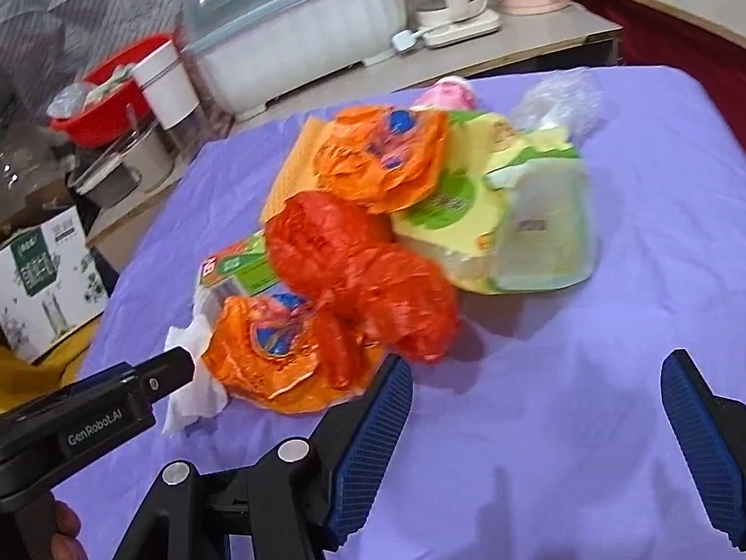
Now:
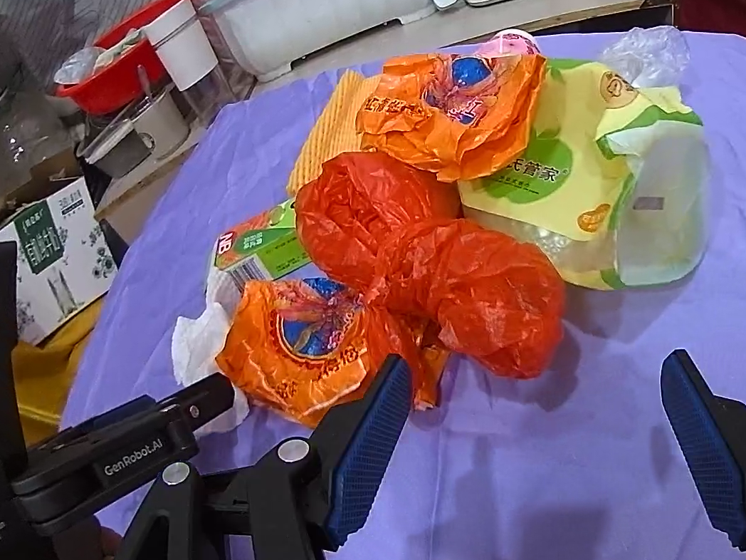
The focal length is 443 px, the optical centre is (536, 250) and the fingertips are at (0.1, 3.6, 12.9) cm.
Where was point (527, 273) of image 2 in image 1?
[423, 280]
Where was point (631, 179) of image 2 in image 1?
[509, 207]
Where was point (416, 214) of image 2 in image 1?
[355, 240]
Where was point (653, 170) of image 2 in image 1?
[530, 199]
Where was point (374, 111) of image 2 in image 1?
[327, 156]
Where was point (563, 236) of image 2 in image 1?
[464, 253]
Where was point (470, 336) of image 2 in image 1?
[385, 328]
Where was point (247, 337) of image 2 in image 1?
[226, 340]
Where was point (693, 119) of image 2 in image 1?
[570, 154]
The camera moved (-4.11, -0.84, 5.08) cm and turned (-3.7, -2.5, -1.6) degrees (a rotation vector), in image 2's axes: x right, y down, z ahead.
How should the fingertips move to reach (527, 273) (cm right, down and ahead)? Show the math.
Same point in image 1: (423, 280)
Lens distortion: small
With the camera's turn undone = (423, 280) rotated by (3.7, 2.5, 1.6) degrees = (443, 248)
Shift in x = 443 − 527 = -84 px
Pixels from centre = 443 − 536 = -93 px
Depth = (focal length × move right − pixels from centre × move ahead) ÷ shift = (443 × (-4.11) − (-93) × 5.08) ÷ (-84) = (-1820.73 − (-472.44)) ÷ (-84) = -1348.29 ÷ (-84) = 16.1 cm
Right of the camera = (x − centre x) × depth ÷ focal length = (527 − 536) × 16.1 ÷ 443 = -0.3 cm
Down from the camera = (y − centre y) × depth ÷ focal length = (273 − 250) × 16.1 ÷ 443 = 0.8 cm
Offset = (right, down, depth) − fingertips = (-0.3, 0.8, 16.1) − (0.1, 3.6, 12.9) = (-0.4, -2.8, 3.2) cm
Would the fingertips close on that exact spot? no
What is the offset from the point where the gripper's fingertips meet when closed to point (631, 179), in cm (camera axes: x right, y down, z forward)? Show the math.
Same point in image 1: (509, 207)
Lens distortion: small
With the camera's turn undone = (509, 207) rotated by (3.7, 2.5, 1.6) degrees = (530, 178)
Shift in x = 530 − 631 = -101 px
Pixels from centre = 530 − 536 = -6 px
Depth = (focal length × move right − pixels from centre × move ahead) ÷ shift = (443 × (-4.11) − (-6) × 5.08) ÷ (-101) = (-1820.73 − (-30.48)) ÷ (-101) = -1790.25 ÷ (-101) = 17.7 cm
Right of the camera = (x − centre x) × depth ÷ focal length = (631 − 536) × 17.7 ÷ 443 = 3.8 cm
Down from the camera = (y − centre y) × depth ÷ focal length = (179 − 250) × 17.7 ÷ 443 = -2.8 cm
Offset = (right, down, depth) − fingertips = (3.8, -2.8, 17.7) − (0.1, 3.6, 12.9) = (3.7, -6.4, 4.8) cm
Would the fingertips close on that exact spot? no
